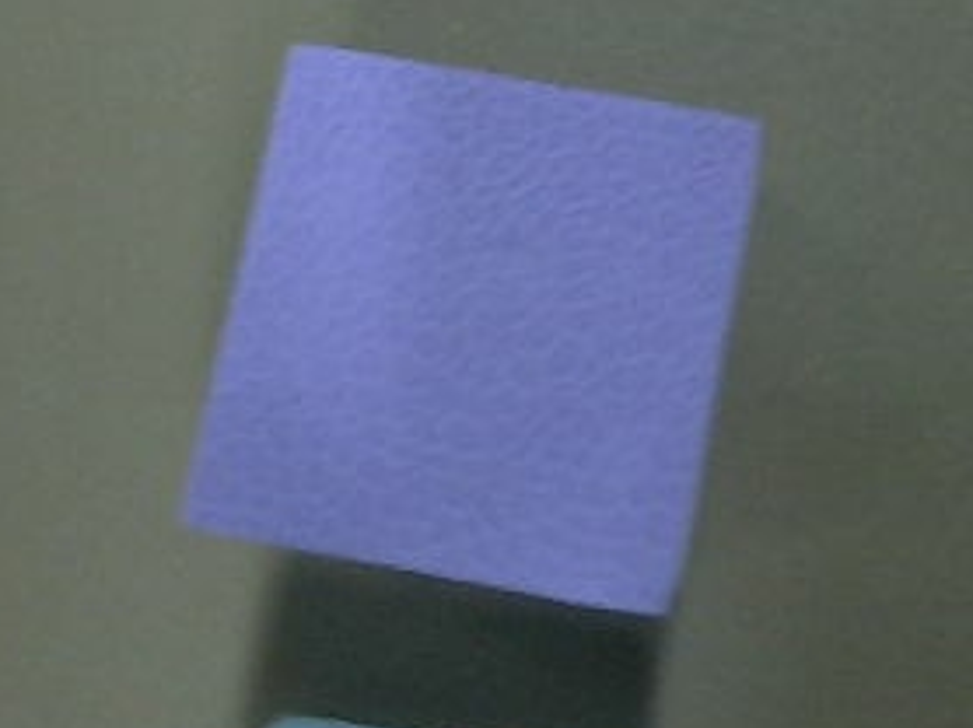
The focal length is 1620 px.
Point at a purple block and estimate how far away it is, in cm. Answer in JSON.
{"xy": [470, 351], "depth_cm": 19.5}
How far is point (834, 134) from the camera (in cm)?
25.7
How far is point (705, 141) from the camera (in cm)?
19.7
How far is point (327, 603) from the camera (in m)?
0.25
